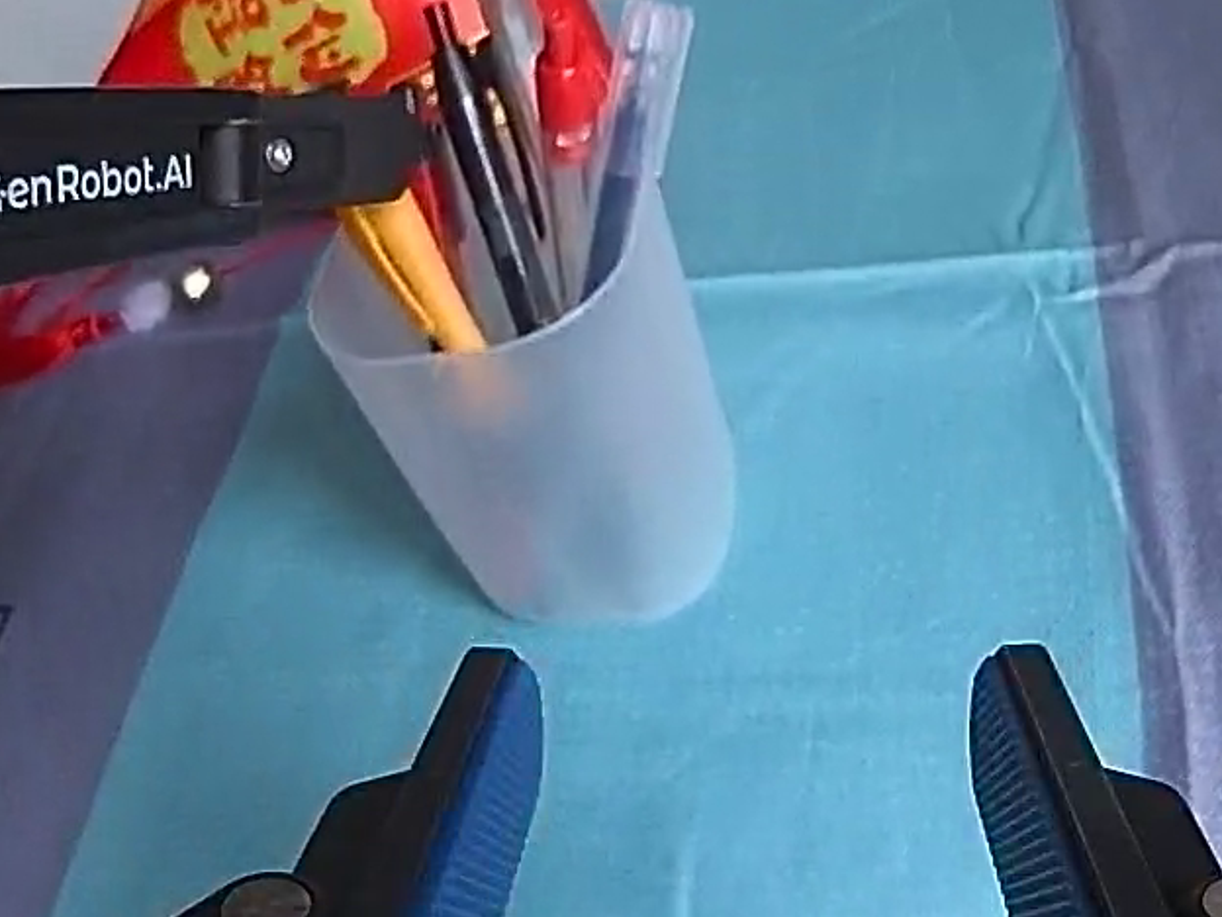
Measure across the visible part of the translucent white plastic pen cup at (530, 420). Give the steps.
Physical size ≈ 6.9 cm
Edges: (390, 457), (712, 373)
Apparent size = sqrt((712 - 390)^2 + (457 - 373)^2) = 333 px
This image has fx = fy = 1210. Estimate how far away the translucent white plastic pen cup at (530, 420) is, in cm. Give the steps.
Depth = focal length * physical size / apparent size = 1210 * 6.9 / 333 = 25.1 cm
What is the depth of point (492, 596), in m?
0.278
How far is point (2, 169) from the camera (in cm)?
9.1
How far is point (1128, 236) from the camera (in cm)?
32.8
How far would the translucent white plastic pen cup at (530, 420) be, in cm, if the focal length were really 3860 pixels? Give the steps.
Depth = focal length * physical size / apparent size = 3860 * 6.9 / 333 = 80.0 cm
